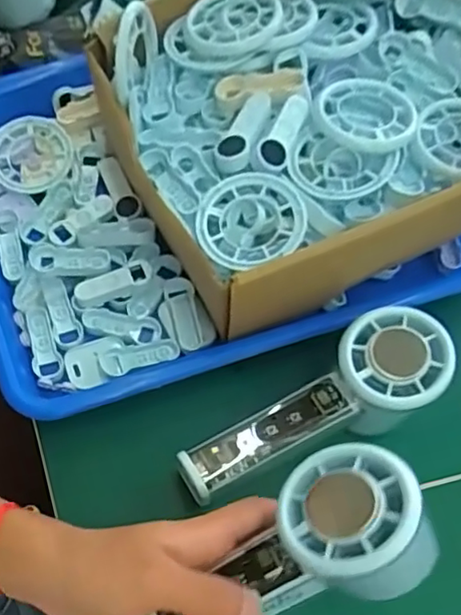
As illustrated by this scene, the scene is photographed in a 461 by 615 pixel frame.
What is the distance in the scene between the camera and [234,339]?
368mm

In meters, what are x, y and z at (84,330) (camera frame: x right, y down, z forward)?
(-0.094, 0.016, 0.379)

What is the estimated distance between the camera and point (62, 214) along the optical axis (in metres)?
0.417

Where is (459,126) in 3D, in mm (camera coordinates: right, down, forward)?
(123, -92, 406)

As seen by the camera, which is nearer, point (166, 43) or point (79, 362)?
point (79, 362)

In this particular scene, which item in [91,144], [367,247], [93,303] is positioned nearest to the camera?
[367,247]

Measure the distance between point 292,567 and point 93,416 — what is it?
6.09 inches

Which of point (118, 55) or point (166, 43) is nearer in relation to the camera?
point (118, 55)

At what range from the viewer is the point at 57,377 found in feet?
1.190

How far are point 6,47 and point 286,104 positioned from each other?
213 mm

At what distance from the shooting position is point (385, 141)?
368 mm

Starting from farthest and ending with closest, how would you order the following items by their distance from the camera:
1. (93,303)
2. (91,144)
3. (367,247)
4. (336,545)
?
(91,144), (93,303), (367,247), (336,545)

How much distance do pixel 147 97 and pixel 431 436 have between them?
266 mm

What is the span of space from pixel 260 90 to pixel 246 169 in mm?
50

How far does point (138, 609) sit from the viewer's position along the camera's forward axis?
0.769 ft

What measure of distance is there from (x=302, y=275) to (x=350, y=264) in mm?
31

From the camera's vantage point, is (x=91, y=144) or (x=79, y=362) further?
(x=91, y=144)

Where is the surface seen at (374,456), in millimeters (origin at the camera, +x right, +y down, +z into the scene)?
(59, 65, 256)

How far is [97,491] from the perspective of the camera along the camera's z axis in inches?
13.48

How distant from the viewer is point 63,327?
1.256 feet

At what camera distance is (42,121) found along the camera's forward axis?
45.0cm

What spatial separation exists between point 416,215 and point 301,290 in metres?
0.065

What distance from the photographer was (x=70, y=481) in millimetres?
344
